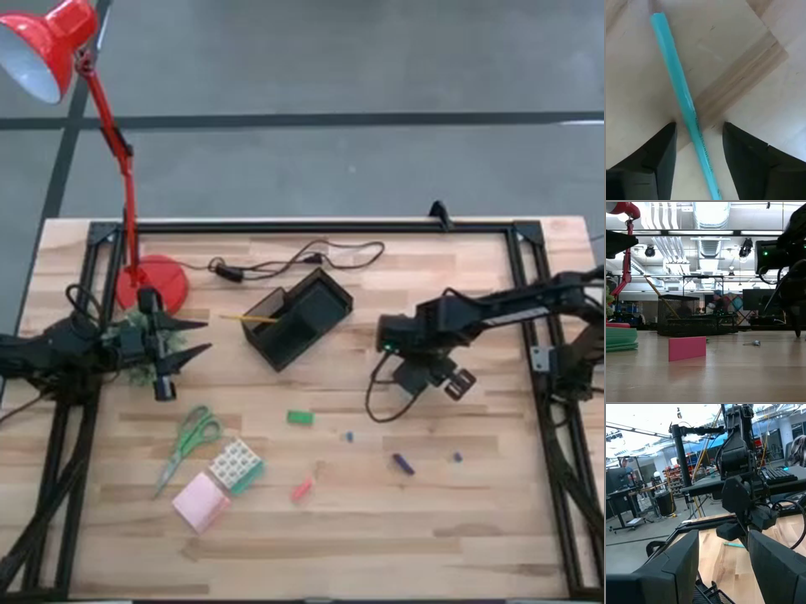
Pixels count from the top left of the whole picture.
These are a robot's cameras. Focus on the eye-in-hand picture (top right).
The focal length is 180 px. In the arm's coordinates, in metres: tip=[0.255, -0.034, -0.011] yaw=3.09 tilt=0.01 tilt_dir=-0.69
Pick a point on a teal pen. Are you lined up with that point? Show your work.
Teal pen: at (677, 95)
Spot straight below the gripper: (703, 128)
Offset right in the image ≈ -0.014 m
Offset up in the image ≈ 0.022 m
Image right, in the arm's axes = (cos(yaw), sin(yaw)) = (cos(3.09), sin(3.09)) = (-0.999, 0.052)
Image up, in the arm's axes = (-sin(yaw), cos(yaw)) = (-0.052, -0.999)
Move = offset right × image right + offset up × image up = -0.014 × (-0.999, 0.052) + 0.022 × (-0.052, -0.999) = (0.013, -0.023) m
Goal = tip + move = (0.255, -0.034) + (0.013, -0.023) = (0.268, -0.057) m
Length of the move = √(0.013² + (-0.023)²) = 0.026 m
Lined up (within 0.02 m)? 0.026 ≥ 0.02, so no
